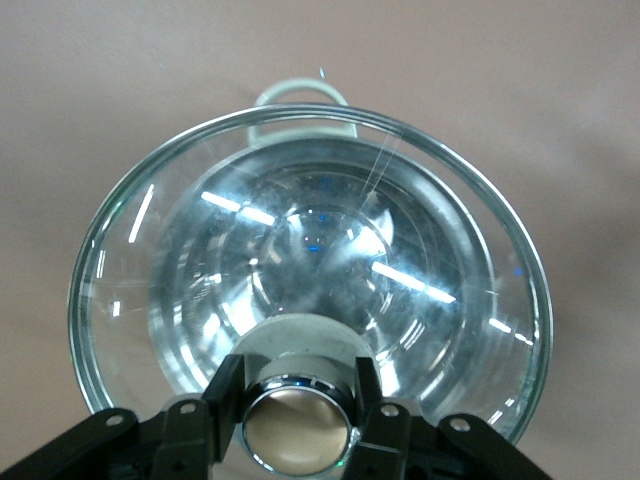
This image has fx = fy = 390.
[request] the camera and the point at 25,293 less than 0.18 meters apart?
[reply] No.
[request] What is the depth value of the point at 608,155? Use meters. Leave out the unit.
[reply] 0.365
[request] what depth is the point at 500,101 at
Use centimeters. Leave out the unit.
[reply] 35.9
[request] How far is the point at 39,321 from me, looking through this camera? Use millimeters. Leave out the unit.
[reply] 410
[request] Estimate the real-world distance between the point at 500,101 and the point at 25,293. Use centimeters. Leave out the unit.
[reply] 51.5
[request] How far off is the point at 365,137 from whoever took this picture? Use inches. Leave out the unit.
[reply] 8.1
